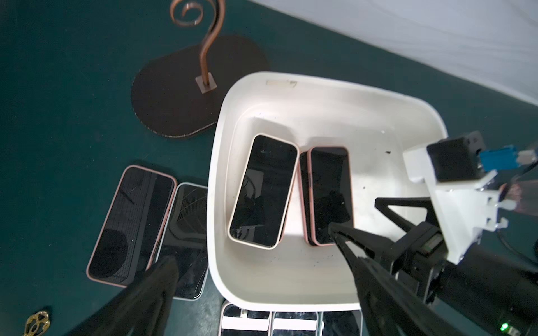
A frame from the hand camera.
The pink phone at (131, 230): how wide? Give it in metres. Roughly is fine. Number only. 0.08
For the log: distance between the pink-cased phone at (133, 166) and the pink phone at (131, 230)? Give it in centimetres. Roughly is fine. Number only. 9
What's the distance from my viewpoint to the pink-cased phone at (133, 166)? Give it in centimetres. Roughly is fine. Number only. 27
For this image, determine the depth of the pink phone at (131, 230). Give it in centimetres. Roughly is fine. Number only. 27
